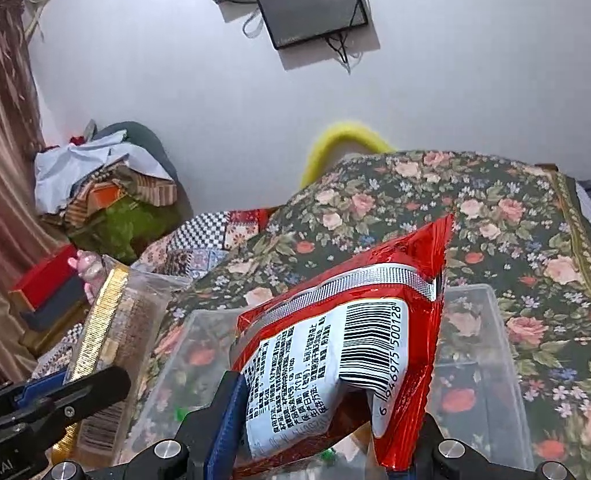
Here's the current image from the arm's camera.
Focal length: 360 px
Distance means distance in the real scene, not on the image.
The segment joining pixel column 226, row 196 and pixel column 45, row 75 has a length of five feet.
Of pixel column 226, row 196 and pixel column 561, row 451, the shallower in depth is pixel column 561, row 451.
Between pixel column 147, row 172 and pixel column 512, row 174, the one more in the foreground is pixel column 512, row 174.
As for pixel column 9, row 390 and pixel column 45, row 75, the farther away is pixel column 45, row 75.
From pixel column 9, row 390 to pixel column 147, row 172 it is five feet.
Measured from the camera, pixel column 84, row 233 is five feet away.
